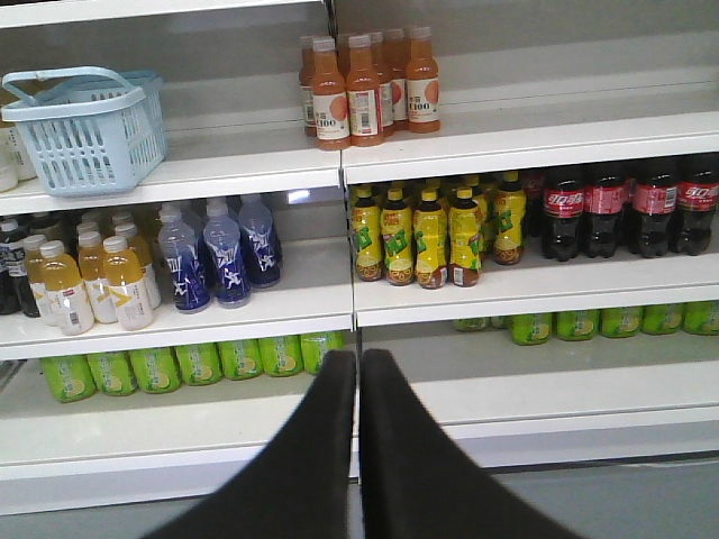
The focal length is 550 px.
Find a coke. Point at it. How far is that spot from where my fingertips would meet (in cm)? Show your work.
Where the fingertips would meet: at (357, 391), depth ≈ 12.0 cm
Coke: at (563, 193), depth ≈ 113.1 cm
Forward = object depth - fingertip depth = 113.1 - 12.0 = 101.1 cm
Right of the fingertips ≈ 41.9 cm
Down from the fingertips ≈ -15.1 cm
Total distance = √(forward² + right² + down²) = √(101.1² + 41.9² + (-15.1)²) = 110.5 cm
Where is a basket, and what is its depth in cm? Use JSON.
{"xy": [93, 129], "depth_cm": 87.1}
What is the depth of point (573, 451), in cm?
119.3
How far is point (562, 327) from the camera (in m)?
1.33
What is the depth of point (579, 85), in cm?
124.5
